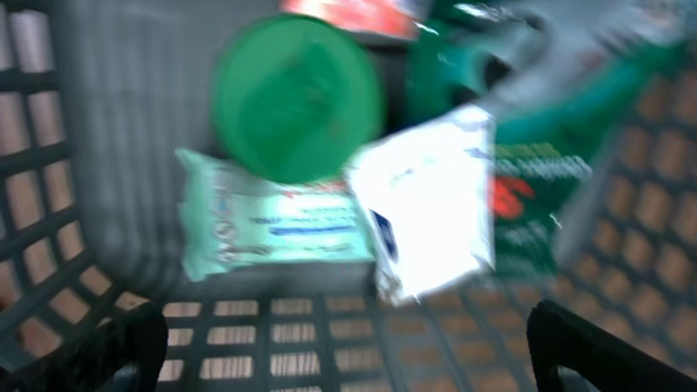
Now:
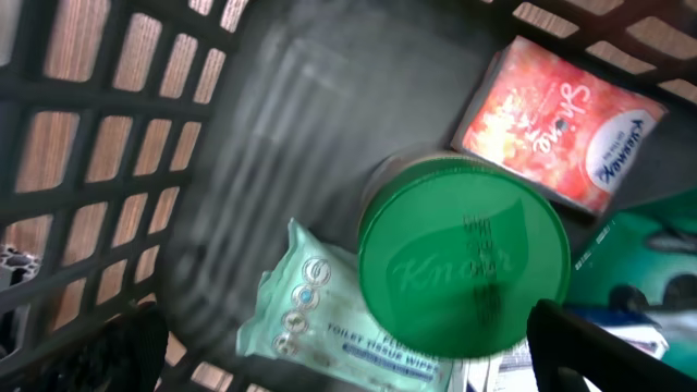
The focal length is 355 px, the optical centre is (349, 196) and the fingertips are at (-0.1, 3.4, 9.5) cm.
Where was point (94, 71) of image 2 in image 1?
out of view
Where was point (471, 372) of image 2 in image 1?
[364, 200]
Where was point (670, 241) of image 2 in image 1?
[455, 30]
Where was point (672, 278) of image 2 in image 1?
[474, 61]
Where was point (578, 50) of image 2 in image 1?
out of view
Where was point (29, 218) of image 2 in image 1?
out of view
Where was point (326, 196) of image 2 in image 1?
[204, 120]
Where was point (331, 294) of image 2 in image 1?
[240, 193]
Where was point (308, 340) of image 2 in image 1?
[243, 240]
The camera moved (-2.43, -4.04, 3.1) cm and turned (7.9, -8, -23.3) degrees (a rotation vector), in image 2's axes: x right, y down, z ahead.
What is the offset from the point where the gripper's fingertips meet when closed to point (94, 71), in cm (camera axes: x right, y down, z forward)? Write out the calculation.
Same point in image 1: out of view, so can't triangulate
Depth ≈ 10.7 cm
Right of the camera = (x - centre x) * depth / focal length = (94 - 349) * 10.7 / 355 = -7.7 cm
Down from the camera = (y - centre y) * depth / focal length = (71 - 196) * 10.7 / 355 = -3.8 cm
Offset = (right, down, depth) - fingertips = (-7.7, -3.8, 10.7) - (-0.1, 3.4, 9.5) = (-7.6, -7.2, 1.2) cm
Between the fingers? no
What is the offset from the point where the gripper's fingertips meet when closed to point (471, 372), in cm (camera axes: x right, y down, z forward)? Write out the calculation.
Same point in image 1: (364, 200)
Lens distortion: small
Without the rotation = (364, 200) rotated by (-7.9, 8, 23.3) degrees = (401, 264)
Parallax in y = 264 - 372 = -108 px
Pixels from centre = 264 - 196 = 68 px
Depth = (focal length * move down - pixels from centre * move ahead) / parallax = (355 * (-4.04) - 68 * 3.1) / (-108) = (-1434.2 - 210.8) / (-108) = -1645 / (-108) = 15.2 cm
Right of the camera = (x - centre x) * depth / focal length = (471 - 349) * 15.2 / 355 = 5.2 cm
Down from the camera = (y - centre y) * depth / focal length = (372 - 196) * 15.2 / 355 = 7.5 cm
Offset = (right, down, depth) - fingertips = (5.2, 7.5, 15.2) - (-0.1, 3.4, 9.5) = (5.3, 4.1, 5.7) cm
Between the fingers? no
